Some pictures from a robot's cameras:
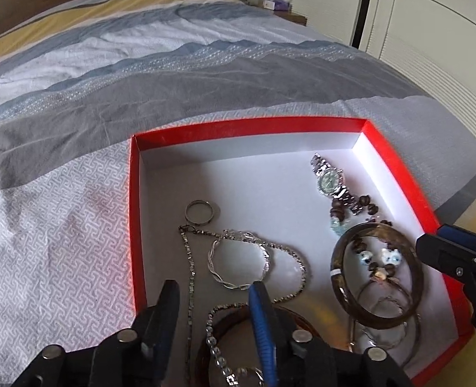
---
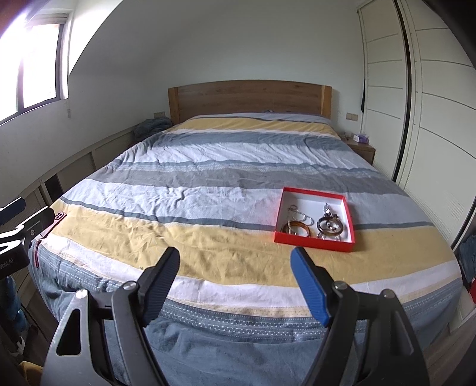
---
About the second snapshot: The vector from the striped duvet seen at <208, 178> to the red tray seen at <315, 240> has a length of 47.0cm.
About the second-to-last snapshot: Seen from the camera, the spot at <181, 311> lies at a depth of 13.2cm.
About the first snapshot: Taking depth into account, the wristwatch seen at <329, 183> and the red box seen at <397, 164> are 6.5cm apart.
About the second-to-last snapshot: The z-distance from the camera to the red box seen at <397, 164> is 18.3cm.
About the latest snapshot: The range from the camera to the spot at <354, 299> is 5.8cm.
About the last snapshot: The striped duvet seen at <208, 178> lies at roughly 71.1cm from the camera.
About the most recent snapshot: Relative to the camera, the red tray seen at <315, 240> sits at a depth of 38.7cm.
